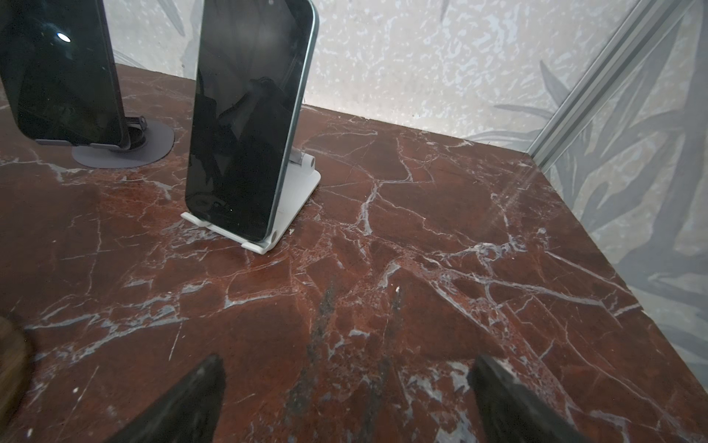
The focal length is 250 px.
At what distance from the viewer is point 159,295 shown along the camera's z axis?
0.168 metres

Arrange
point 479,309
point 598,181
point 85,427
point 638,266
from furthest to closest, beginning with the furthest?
1. point 598,181
2. point 638,266
3. point 479,309
4. point 85,427

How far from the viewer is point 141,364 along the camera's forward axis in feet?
0.466

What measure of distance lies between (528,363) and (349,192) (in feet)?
0.660

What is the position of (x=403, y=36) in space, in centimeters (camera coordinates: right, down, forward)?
(8.4, -24.8, 35.5)

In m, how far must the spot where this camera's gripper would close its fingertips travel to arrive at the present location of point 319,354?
0.075

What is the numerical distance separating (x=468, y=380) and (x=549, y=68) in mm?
429

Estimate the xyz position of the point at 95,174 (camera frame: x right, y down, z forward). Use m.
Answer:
(-0.225, -0.042, 0.225)

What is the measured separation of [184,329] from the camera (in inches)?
6.20

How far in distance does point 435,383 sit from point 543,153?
0.429m

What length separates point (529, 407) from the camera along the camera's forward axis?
0.066 meters

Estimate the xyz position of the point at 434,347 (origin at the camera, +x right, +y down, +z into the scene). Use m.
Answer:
(0.064, 0.083, 0.178)

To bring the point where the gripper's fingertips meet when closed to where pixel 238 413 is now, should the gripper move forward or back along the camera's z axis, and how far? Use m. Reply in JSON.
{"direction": "forward", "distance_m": 0.042}

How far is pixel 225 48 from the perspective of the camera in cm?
15.2

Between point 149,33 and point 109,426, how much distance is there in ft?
1.549

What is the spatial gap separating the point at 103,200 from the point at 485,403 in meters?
0.289

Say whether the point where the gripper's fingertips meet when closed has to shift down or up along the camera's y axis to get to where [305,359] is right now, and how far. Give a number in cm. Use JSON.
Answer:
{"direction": "down", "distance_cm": 3.0}

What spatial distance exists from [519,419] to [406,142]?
339 mm

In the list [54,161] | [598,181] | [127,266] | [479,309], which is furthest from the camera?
[598,181]

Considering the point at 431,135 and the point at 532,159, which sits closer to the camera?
the point at 431,135

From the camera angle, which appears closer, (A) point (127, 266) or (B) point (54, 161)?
(A) point (127, 266)

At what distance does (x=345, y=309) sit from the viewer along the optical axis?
185 mm

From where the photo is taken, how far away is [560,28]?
1.101 feet

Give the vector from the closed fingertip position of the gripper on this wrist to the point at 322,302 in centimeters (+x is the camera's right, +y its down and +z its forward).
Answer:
(-1.5, 0.5, 9.0)

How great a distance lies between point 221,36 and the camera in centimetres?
15.1

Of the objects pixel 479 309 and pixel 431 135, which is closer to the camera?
pixel 479 309

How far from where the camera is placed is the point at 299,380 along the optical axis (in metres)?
0.151
